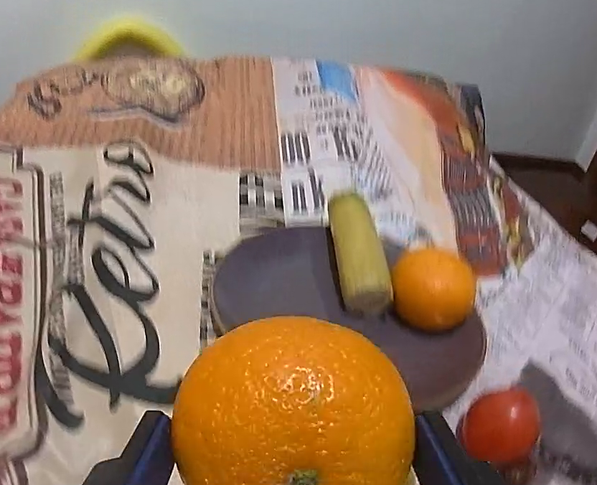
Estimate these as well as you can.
The camera sees the big orange at 293,434 at a depth of 9.3 cm.
The spot at pixel 399,361 is at a depth of 27.9 cm.
The distance from the camera to the spot at pixel 452,355 is 28.0 cm.
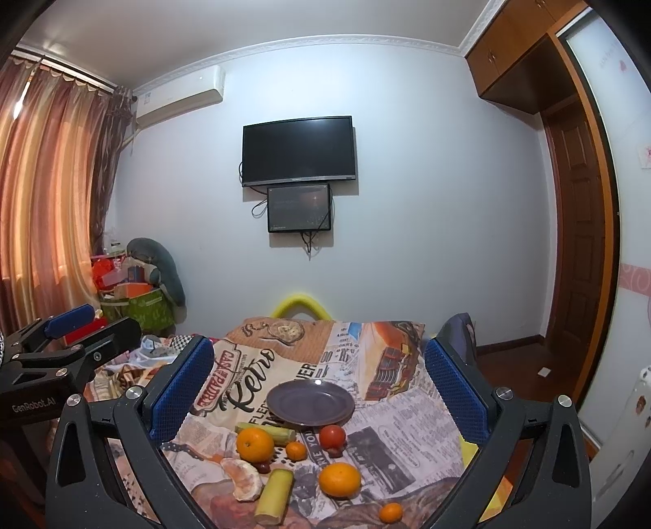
The camera sees the dark purple plate at 310,402 at a depth of 52.0 cm.
The spot at pixel 447,101 is at a depth of 136.5 cm.
The distance from the camera to the spot at pixel 206,197 is 161.1 cm.
